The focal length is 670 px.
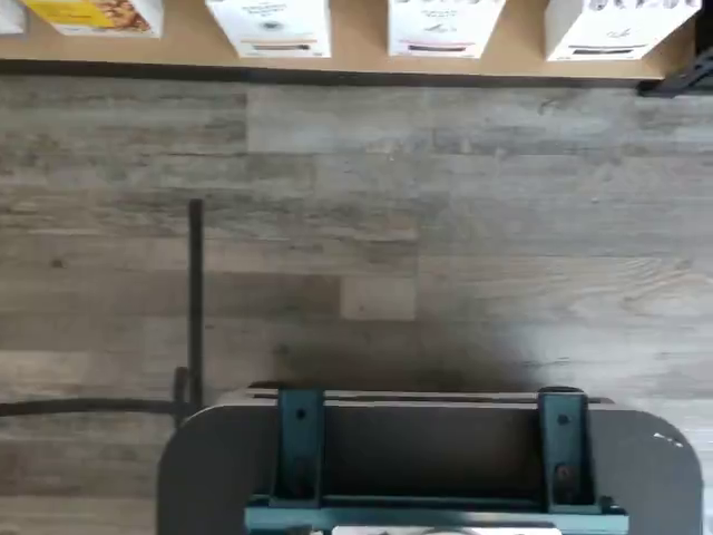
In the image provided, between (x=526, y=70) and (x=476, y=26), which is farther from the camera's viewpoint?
(x=526, y=70)

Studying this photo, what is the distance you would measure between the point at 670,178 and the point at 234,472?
710 mm

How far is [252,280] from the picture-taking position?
958mm

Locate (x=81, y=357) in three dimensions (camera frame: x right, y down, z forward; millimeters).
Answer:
(-405, 110, 963)

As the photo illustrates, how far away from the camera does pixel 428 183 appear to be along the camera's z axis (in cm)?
95.4

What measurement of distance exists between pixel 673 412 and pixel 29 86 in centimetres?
102.1

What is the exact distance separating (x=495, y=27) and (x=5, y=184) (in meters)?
0.717

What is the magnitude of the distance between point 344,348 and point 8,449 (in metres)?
0.502

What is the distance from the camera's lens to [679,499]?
2.050 feet

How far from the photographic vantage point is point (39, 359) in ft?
3.165

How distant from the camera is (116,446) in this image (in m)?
0.961

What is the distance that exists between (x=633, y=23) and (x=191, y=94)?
0.587 meters

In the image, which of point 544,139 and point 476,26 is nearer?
point 476,26

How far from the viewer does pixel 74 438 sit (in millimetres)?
963

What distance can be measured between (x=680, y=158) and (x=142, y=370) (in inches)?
32.10

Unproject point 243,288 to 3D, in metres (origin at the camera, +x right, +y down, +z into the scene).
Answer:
(-0.175, 0.012, 0.958)

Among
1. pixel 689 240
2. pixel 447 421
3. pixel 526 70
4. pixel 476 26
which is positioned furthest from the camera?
pixel 689 240

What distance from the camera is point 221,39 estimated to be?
0.889 metres

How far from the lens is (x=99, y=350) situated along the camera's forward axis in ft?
3.158

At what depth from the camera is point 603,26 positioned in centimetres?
75.0

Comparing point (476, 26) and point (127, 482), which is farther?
point (127, 482)

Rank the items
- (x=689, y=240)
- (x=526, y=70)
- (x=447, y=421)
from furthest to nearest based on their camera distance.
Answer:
1. (x=689, y=240)
2. (x=526, y=70)
3. (x=447, y=421)

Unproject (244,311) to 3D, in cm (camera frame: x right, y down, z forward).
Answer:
(-17.3, 4.5, 95.8)
